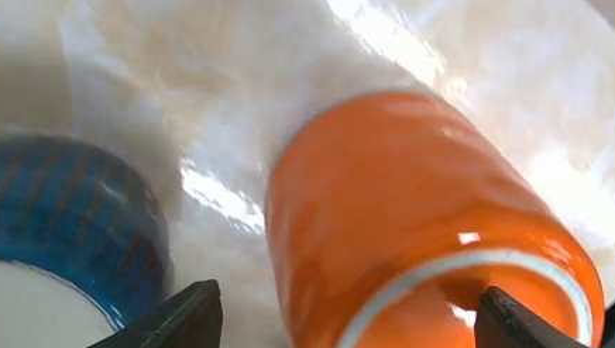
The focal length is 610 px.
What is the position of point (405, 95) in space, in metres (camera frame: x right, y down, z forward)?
(0.033, -0.026, 0.204)

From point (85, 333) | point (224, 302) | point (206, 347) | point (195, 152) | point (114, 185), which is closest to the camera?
point (206, 347)

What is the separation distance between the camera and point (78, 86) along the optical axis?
19.3 cm

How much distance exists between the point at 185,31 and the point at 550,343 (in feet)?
0.457

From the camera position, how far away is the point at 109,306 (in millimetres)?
155

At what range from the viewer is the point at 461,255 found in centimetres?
13.1

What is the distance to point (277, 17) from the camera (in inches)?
7.55

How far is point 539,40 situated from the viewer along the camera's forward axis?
0.205 metres

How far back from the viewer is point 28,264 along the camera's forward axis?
0.480 ft

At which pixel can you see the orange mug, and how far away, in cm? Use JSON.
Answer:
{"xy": [397, 212], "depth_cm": 14.1}

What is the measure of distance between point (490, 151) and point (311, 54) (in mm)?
65

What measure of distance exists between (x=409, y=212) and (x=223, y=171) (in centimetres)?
8.9

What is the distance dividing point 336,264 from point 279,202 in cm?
4.9

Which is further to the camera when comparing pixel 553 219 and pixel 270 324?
pixel 270 324

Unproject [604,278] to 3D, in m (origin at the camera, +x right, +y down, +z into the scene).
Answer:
(0.129, 0.045, 0.255)

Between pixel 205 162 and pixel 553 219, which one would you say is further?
pixel 205 162

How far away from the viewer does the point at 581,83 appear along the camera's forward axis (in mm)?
214

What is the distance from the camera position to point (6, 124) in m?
0.195
